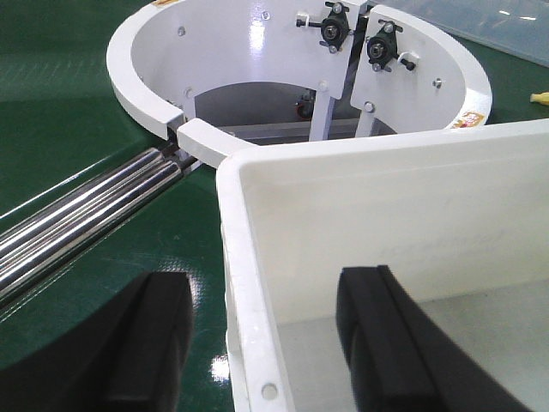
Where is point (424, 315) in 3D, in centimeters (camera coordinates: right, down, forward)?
(3.5, 2.7, 9.2)

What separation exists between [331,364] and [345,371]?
0.044 ft

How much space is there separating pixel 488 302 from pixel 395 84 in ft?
1.93

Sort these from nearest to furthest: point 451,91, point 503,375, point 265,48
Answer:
point 503,375 < point 451,91 < point 265,48

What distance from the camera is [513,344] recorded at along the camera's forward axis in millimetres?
415

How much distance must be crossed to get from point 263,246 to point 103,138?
15.95 inches

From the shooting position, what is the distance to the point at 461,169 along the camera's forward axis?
1.008 feet

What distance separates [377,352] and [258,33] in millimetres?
1010

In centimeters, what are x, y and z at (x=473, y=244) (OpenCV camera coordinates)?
(18.7, 4.9, 38.0)

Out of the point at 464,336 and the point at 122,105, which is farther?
the point at 122,105

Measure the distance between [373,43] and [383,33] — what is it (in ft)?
0.09

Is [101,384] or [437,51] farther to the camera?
[437,51]

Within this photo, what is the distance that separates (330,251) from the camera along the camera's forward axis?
0.35m

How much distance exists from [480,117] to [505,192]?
343 mm

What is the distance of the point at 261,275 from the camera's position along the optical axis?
0.21 m

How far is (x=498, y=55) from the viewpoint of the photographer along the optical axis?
0.85 m

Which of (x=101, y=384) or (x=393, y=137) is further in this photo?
(x=393, y=137)

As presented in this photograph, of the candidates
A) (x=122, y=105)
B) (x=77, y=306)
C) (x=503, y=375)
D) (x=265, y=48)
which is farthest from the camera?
(x=265, y=48)

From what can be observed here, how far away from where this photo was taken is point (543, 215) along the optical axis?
369 millimetres

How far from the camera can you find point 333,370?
394 millimetres

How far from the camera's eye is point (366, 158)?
28.3 cm

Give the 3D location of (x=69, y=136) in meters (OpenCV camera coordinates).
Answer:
(-0.287, -0.078, 0.631)

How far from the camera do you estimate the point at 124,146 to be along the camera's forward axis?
2.036 ft
